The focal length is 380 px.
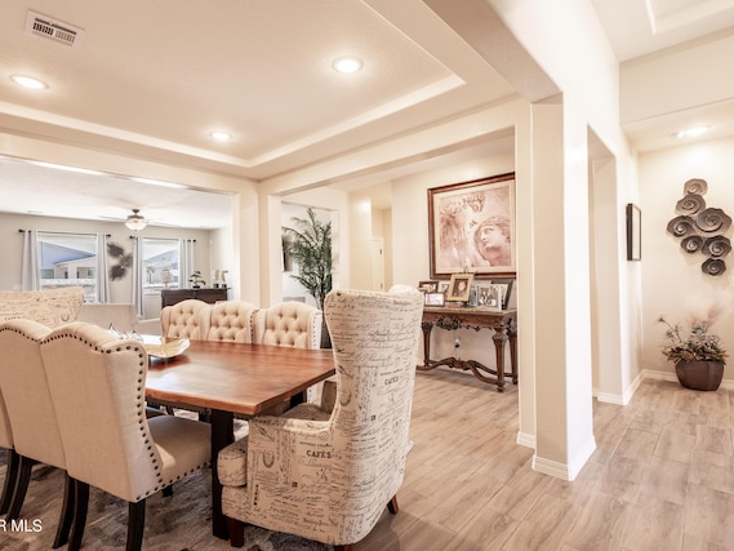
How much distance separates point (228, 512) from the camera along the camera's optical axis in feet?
5.27

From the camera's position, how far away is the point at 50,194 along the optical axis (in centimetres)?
578

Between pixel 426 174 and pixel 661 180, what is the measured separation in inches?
98.2

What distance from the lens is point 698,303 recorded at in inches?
152

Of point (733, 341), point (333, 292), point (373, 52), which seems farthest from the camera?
point (733, 341)

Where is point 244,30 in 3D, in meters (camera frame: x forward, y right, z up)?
(2.07, -0.67, 1.33)

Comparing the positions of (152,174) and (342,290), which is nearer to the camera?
(342,290)

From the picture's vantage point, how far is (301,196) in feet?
17.6

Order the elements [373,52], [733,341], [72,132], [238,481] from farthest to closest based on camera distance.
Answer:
[733,341] > [72,132] > [373,52] > [238,481]

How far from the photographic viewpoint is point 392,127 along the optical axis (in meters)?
3.19

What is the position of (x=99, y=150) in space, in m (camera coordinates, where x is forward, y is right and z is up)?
(3.52, -2.47, 1.16)

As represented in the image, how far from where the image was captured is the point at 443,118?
302 cm

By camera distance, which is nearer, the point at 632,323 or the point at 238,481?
the point at 238,481

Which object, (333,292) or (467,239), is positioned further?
(467,239)

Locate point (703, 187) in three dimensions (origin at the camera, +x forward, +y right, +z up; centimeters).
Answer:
(379, 333, 87)

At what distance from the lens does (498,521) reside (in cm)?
182

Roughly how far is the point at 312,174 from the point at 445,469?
3.12m

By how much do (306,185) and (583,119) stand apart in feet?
9.05

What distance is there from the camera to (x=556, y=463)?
2.21 meters

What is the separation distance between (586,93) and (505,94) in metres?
0.51

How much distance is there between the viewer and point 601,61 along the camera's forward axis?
2849 mm

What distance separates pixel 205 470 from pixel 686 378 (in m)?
4.29

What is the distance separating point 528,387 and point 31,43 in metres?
3.65
